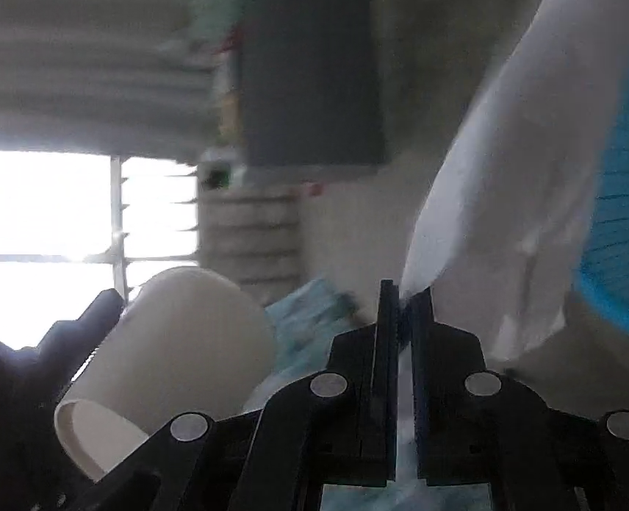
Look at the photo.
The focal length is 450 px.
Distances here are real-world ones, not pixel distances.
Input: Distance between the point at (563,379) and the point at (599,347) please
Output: roughly 10.3 cm
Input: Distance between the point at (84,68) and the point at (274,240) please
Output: roughly 147.7 cm
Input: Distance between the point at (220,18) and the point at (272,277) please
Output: roughly 160.8 cm
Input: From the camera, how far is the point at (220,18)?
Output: roughly 118.4 cm
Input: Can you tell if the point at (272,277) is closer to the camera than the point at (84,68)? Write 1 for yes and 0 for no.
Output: 0
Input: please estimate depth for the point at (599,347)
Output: roughly 52.1 cm
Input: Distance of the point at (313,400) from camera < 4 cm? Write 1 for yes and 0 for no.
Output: 0
